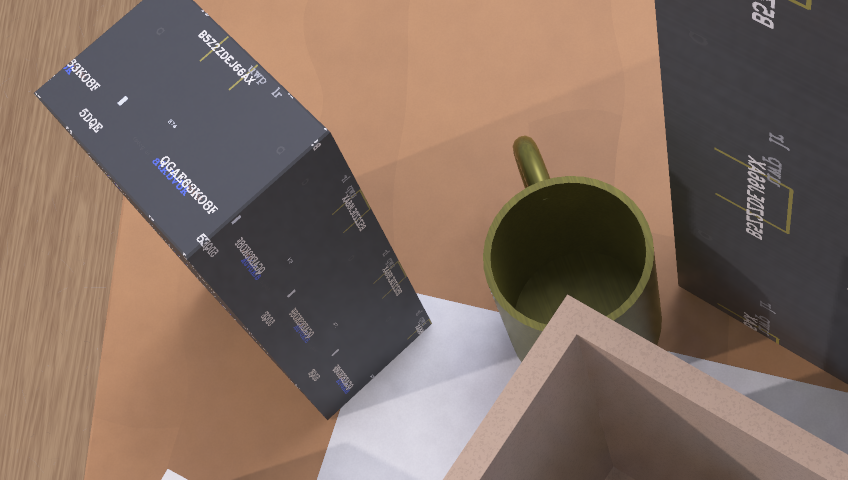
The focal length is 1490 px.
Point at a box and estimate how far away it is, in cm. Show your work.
Location: (242, 194)
Opposite edges: (179, 257), (325, 128)
Size in the image = √((325 - 179)² + (257 - 128)²) = 195 px
Physical size ≈ 6.4 cm
Distance from the camera = focal length · physical size / size in the image = 1490 · 6.4 / 195 = 48.9 cm
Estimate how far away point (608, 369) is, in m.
0.484
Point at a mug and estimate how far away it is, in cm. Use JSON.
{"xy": [569, 253], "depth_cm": 66.0}
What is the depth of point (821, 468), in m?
0.440
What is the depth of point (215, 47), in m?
0.514
